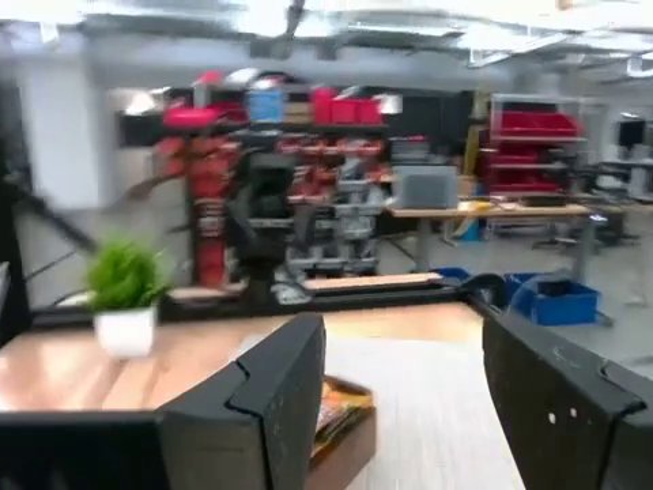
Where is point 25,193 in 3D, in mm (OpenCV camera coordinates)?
(-423, -72, 654)

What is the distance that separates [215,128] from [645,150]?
4216 millimetres

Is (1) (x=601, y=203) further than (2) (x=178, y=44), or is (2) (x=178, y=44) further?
(2) (x=178, y=44)

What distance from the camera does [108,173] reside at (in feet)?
15.932

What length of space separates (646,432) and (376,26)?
17.178 feet

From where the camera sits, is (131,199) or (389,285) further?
(131,199)

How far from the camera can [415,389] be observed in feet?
1.678

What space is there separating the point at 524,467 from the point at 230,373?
5.8 centimetres

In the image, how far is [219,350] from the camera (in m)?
0.626

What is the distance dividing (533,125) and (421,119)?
1.113m

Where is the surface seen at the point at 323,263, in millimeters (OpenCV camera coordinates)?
(-12, 99, 2385)

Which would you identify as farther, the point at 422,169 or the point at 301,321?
the point at 422,169

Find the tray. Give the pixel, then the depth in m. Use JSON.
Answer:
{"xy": [348, 434], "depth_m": 0.358}

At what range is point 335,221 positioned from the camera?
62.4 centimetres

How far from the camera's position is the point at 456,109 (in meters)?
4.482

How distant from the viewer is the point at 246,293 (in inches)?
29.35

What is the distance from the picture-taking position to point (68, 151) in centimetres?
480.2

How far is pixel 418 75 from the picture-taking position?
4849 millimetres
